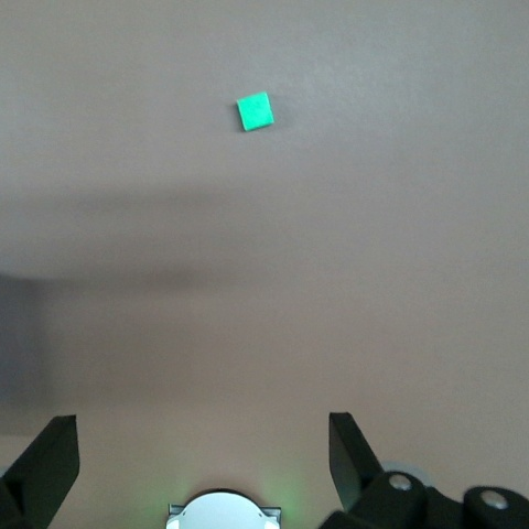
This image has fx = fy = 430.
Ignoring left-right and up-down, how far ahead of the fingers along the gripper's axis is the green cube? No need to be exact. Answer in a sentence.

The green cube is 14in ahead.

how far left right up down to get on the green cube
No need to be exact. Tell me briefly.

Roughly 2in to the right and 8in up.

